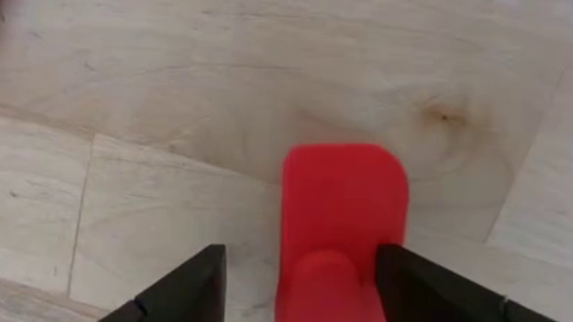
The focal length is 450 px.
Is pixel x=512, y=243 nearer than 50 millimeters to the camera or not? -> nope
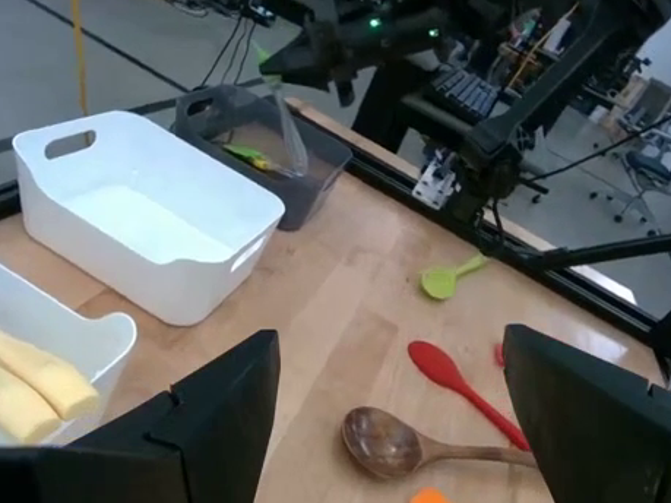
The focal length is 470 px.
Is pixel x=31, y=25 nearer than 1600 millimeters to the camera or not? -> nope
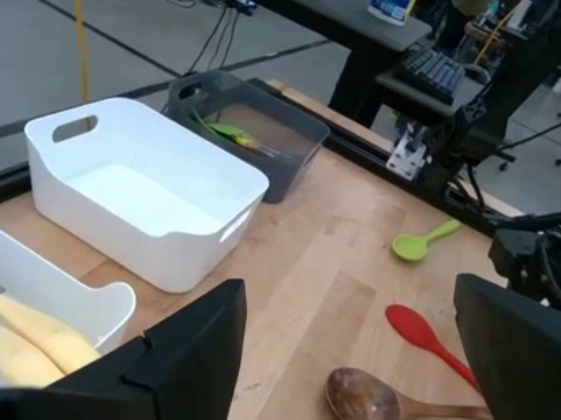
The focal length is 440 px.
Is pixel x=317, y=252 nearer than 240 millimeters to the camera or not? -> nope
